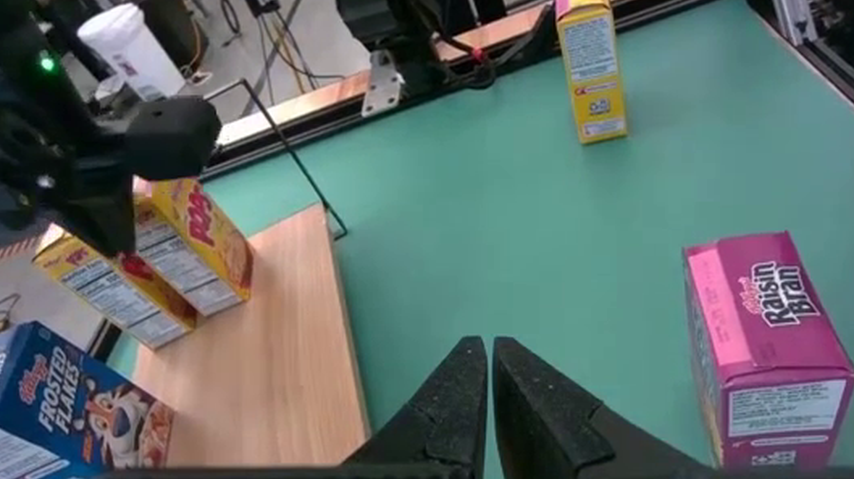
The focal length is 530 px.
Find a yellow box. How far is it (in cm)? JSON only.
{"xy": [585, 20], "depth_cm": 40.0}
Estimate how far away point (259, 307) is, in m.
0.44
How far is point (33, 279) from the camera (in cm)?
276.9
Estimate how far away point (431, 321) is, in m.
0.41
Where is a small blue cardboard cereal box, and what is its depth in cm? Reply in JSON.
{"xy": [46, 421], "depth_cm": 28.8}
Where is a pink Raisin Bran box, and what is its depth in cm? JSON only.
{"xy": [775, 370], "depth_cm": 18.0}
